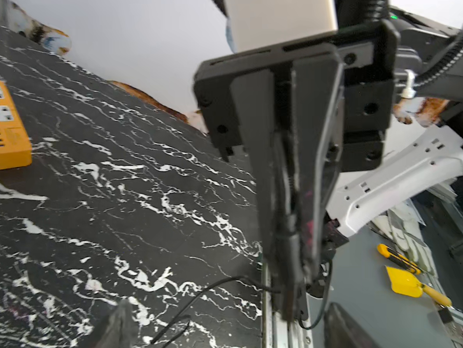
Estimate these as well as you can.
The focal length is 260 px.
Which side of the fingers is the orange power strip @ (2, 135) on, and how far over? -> 32.5 centimetres left.
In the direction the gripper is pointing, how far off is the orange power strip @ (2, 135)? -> 29.4 centimetres.
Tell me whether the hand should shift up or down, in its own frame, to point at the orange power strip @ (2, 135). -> Down.
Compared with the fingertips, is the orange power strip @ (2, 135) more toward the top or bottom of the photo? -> Top.
